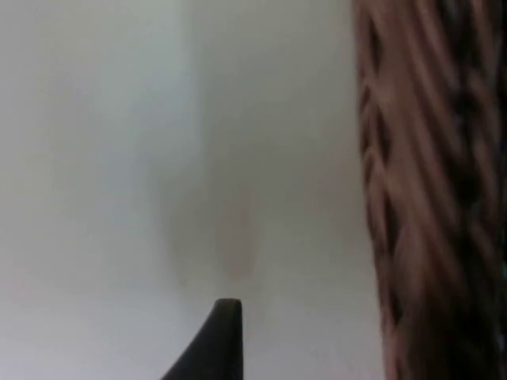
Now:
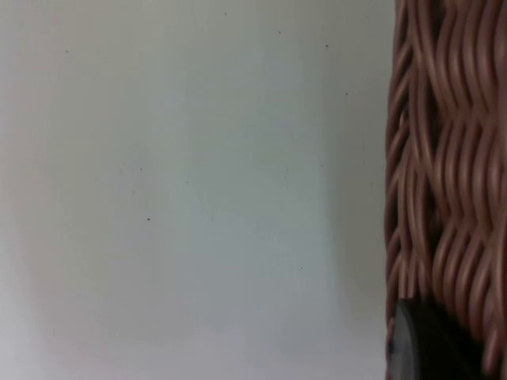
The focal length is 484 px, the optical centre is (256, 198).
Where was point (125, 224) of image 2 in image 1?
out of view
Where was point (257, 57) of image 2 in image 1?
out of view
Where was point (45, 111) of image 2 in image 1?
out of view
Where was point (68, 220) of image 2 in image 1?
out of view
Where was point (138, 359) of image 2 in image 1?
out of view
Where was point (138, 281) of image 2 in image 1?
out of view
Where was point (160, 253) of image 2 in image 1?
out of view
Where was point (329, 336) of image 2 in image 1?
out of view
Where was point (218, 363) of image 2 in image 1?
out of view
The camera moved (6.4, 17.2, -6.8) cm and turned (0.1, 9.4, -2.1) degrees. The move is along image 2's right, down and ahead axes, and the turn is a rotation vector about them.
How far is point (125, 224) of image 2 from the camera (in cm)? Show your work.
Match in image 1: out of view, so can't triangulate
Depth by eye ≈ 24.7 cm
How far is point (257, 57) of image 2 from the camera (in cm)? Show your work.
Match in image 1: out of view, so can't triangulate
Depth by eye ≈ 26.7 cm
